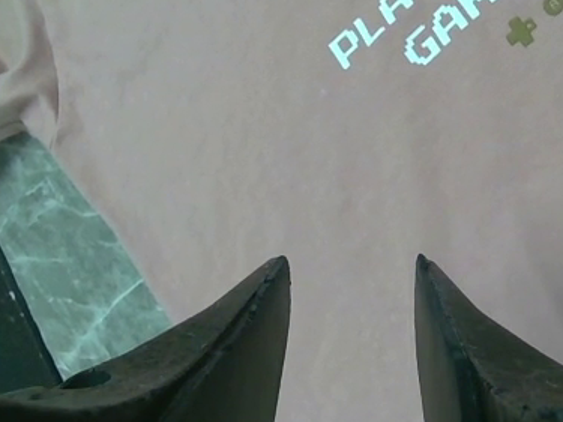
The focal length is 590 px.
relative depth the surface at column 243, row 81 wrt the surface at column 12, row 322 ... -0.14 m
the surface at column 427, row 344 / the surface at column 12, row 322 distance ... 0.35 m
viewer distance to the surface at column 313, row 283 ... 0.27 m
